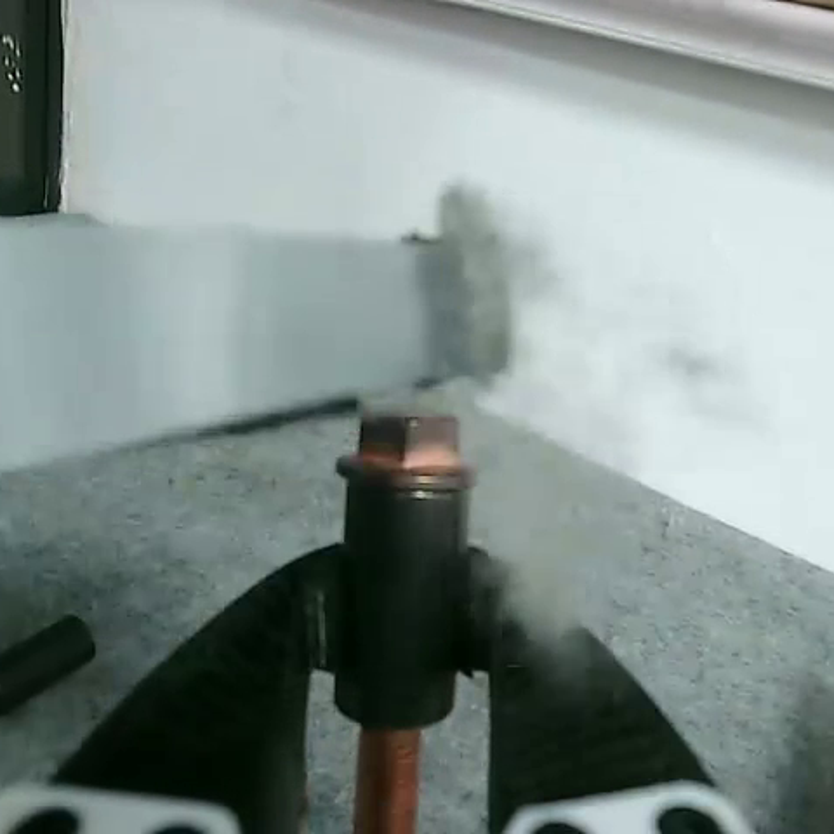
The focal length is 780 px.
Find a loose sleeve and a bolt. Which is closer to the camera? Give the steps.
Loose sleeve: at (33, 661), depth ≈ 25.3 cm
Bolt: at (410, 443), depth ≈ 10.5 cm
Compare the depths: 10.5 < 25.3
Closer: bolt
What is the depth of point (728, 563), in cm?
42.0
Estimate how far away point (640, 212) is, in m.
0.444
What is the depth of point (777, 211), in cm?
40.8
